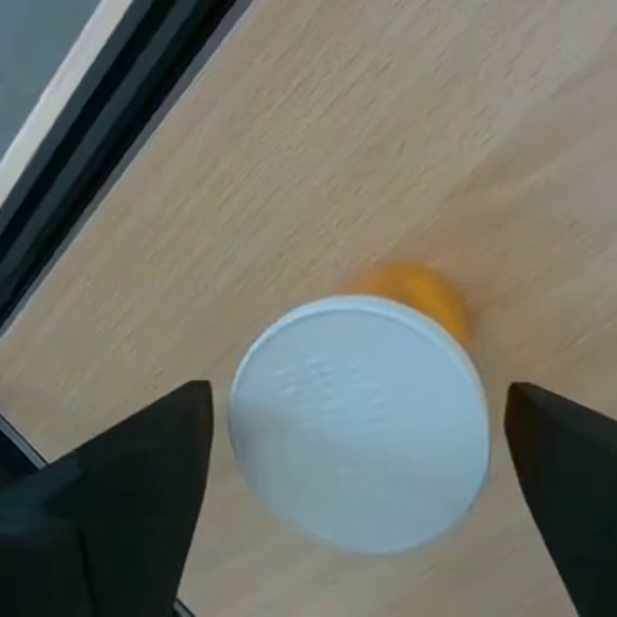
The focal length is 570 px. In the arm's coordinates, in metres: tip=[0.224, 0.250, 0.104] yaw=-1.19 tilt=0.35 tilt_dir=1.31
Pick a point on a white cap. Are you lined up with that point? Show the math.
White cap: at (356, 446)
Where the gripper would land: (362, 405)
Error right in the image ≈ 0.003 m
Error up in the image ≈ -0.001 m
Image right, in the arm's axes = (cos(yaw), sin(yaw)) = (cos(-1.19), sin(-1.19)) = (0.372, -0.928)
Image up, in the arm's axes = (-sin(yaw), cos(yaw)) = (0.928, 0.372)
Move = error right × image right + error up × image up = 0.003 × (0.372, -0.928) + (-0.001) × (0.928, 0.372) = (0.000, -0.003) m
Goal = tip + move = (0.224, 0.250) + (0.000, -0.003) = (0.224, 0.247) m
Distance to move = √(0.000² + (-0.003)²) = 0.003 m
Lined up (within 0.02 m)? 0.003 < 0.02, so yes
